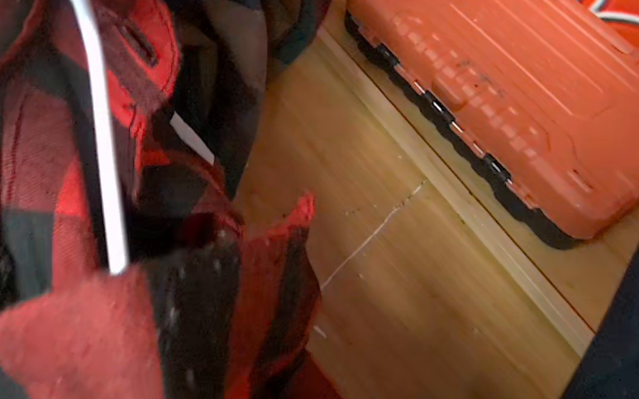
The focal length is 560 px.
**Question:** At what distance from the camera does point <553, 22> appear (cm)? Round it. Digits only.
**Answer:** 53

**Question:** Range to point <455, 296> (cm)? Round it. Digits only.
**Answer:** 45

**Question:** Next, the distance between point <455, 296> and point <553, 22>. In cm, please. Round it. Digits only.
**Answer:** 25

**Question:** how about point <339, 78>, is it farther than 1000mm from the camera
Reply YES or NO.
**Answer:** NO.

